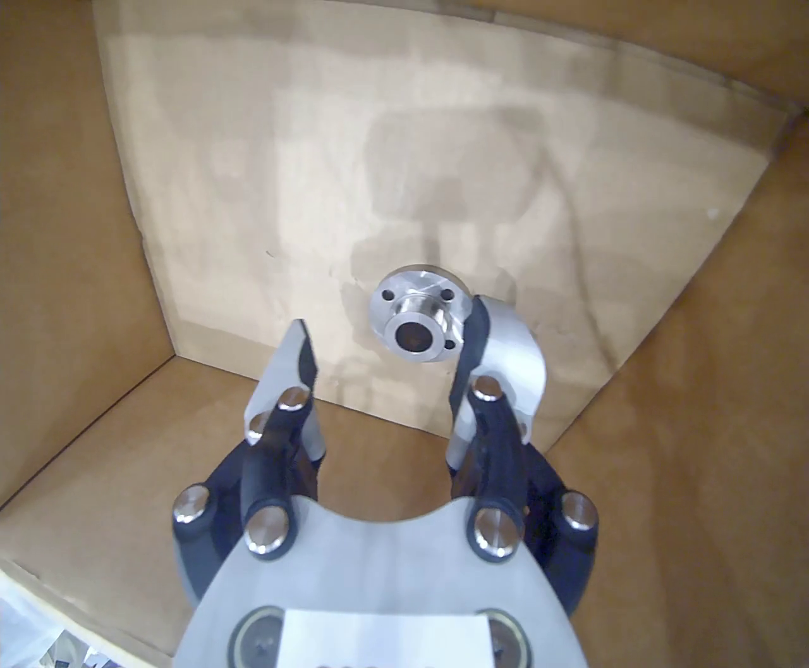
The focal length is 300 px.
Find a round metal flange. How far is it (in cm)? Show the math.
Location: (419, 309)
Endpoints: (407, 359), (430, 266)
Size in the image = √((430 - 407)² + (359 - 266)²) = 96 px
Real size ≈ 5.0 cm
Distance from the camera = focal length · real size / size in the image = 300 · 5.0 / 96 = 15.6 cm
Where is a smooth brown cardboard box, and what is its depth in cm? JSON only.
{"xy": [88, 340], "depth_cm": 15.9}
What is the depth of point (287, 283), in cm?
17.4
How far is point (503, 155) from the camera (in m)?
0.12
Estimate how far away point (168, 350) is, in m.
0.23
